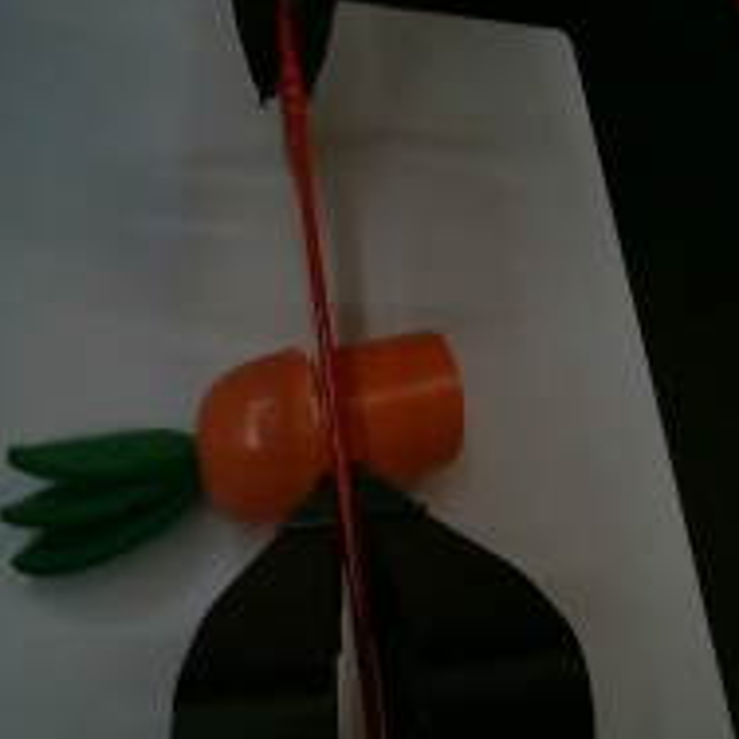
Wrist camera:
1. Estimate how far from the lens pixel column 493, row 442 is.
0.226 m
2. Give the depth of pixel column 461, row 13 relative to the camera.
0.317 m
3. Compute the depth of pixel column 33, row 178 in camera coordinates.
0.231 m
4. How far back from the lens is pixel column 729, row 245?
0.292 m
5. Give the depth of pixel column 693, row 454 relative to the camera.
0.243 m
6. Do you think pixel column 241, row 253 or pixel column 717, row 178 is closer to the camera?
pixel column 241, row 253
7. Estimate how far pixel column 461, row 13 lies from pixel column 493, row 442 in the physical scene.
0.179 m
